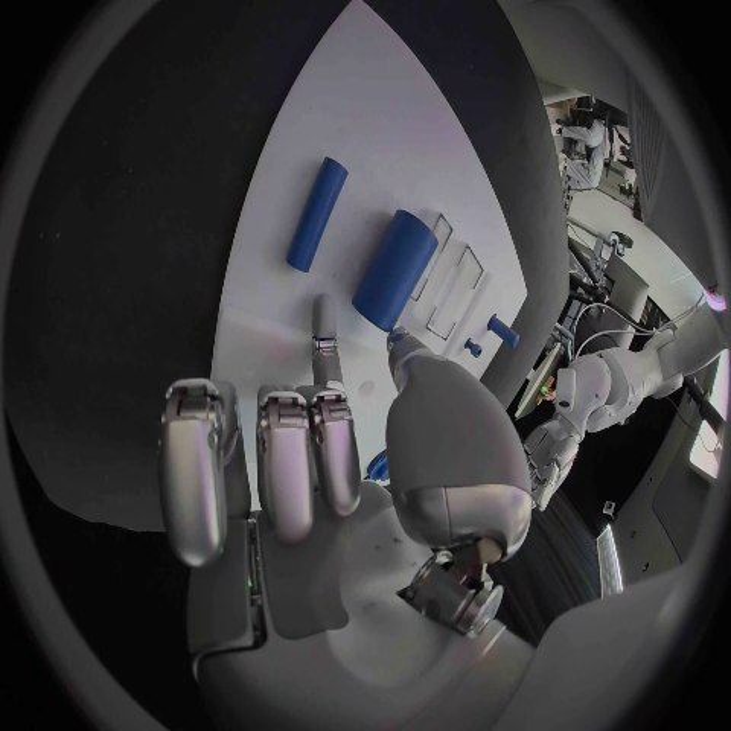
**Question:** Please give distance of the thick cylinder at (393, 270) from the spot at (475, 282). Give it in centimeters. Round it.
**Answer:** It comes to 10cm.

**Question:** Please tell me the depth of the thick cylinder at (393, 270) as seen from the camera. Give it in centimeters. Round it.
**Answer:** About 12cm.

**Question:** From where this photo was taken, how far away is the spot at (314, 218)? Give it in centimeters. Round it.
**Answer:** Roughly 9cm from the viewpoint.

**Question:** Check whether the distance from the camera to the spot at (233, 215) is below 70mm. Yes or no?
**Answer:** No.

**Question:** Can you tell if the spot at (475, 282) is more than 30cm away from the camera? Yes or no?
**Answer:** No.

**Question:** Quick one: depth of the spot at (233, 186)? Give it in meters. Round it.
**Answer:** The depth is 0.08m.

